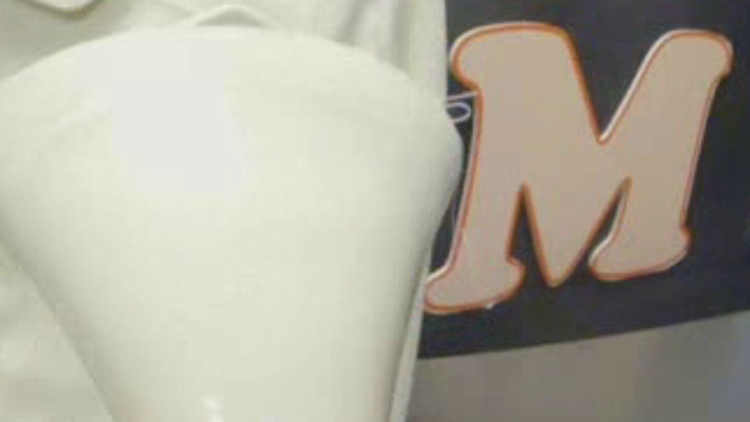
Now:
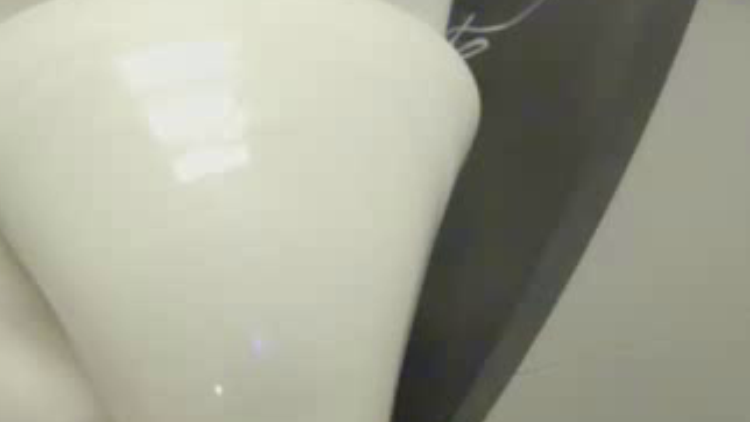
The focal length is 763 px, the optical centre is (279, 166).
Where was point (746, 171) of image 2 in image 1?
out of view
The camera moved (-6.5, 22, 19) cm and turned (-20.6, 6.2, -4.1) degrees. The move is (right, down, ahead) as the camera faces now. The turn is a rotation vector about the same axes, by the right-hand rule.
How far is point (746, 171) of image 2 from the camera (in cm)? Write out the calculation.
In image 1: out of view, so can't triangulate
Depth by eye ≈ 20.5 cm
